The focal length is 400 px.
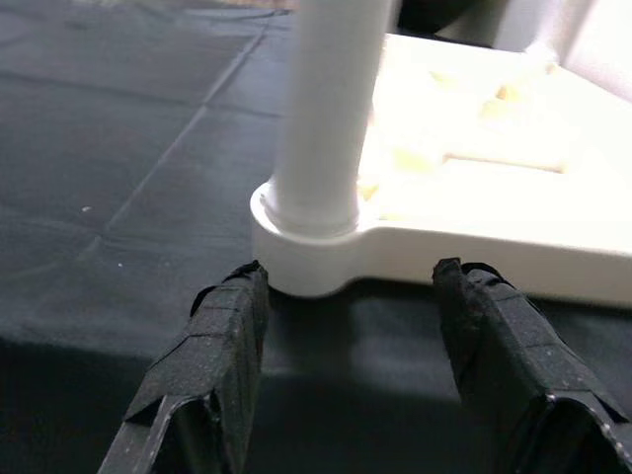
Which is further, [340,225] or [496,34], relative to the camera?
[496,34]

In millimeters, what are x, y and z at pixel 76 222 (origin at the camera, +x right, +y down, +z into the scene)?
(-116, -5, 192)

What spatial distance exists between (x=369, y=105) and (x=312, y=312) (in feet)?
0.278

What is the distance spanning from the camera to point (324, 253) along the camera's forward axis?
15.4 centimetres

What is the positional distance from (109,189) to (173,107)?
13.5 cm

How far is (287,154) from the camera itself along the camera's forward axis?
5.62 inches

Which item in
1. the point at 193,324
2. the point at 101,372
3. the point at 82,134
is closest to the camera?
the point at 193,324

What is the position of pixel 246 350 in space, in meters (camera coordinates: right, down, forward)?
(-0.013, 0.022, 0.076)

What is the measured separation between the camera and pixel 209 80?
398mm

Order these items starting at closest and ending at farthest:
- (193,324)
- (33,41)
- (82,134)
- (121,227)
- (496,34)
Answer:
(193,324) < (121,227) < (82,134) < (33,41) < (496,34)

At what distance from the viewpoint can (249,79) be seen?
41.9cm

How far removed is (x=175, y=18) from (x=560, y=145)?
0.557 metres

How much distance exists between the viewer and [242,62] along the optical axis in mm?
467

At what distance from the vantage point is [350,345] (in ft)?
0.513

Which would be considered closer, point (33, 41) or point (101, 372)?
point (101, 372)

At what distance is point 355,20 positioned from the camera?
114mm

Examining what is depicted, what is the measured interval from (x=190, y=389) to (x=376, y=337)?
0.111 metres

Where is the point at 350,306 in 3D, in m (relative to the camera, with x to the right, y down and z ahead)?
(0.015, 0.032, 0.172)

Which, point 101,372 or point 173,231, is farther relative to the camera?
point 173,231

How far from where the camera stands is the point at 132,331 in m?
0.146

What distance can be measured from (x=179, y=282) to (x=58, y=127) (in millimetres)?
181

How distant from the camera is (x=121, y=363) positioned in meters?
0.137

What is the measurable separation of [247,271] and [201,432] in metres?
0.044
